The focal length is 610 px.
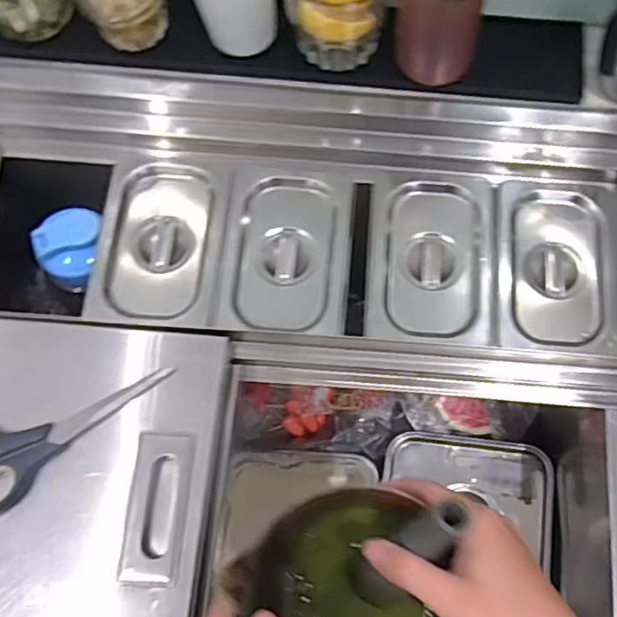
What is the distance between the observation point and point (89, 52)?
60.5 cm

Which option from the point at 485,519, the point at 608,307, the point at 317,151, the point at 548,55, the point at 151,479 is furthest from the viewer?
the point at 317,151

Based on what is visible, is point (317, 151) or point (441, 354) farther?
point (317, 151)

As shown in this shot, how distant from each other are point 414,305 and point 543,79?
0.770ft

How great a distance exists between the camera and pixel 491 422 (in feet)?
2.212

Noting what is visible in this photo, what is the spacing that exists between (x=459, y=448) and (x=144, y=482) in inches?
13.35

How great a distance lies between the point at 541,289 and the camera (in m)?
0.519

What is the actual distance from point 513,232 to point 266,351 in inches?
9.46

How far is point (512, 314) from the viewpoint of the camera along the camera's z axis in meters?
0.509

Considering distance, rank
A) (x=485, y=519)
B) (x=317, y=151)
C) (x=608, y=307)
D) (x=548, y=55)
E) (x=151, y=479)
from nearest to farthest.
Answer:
(x=485, y=519)
(x=151, y=479)
(x=608, y=307)
(x=548, y=55)
(x=317, y=151)

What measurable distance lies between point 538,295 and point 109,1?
425 millimetres

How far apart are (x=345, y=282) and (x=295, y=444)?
0.837 ft

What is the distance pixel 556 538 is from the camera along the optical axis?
0.575m

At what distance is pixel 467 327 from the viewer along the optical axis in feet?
1.662

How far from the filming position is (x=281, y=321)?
20.51 inches

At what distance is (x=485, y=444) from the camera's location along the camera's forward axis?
0.627 meters

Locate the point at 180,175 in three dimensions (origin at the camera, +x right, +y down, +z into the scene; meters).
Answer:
(-0.109, -0.112, 0.571)

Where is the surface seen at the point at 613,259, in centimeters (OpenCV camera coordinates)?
(26.8, -4.1, 51.7)

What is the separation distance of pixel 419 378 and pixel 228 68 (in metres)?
0.327

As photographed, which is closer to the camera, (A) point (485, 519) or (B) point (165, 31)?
(A) point (485, 519)

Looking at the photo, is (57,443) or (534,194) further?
(534,194)

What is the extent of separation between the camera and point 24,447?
1.493 feet

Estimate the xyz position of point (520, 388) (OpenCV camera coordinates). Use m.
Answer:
(0.176, 0.068, 0.484)
